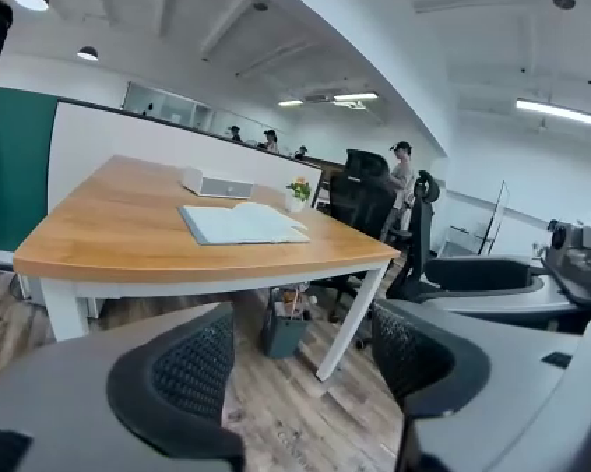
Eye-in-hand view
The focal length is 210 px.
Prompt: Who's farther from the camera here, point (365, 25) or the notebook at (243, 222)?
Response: point (365, 25)

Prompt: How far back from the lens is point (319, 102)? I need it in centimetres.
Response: 488.7

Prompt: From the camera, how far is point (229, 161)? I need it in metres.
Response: 1.248

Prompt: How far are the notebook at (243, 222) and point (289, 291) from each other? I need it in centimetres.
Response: 71.0

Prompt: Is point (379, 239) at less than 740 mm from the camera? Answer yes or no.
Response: No

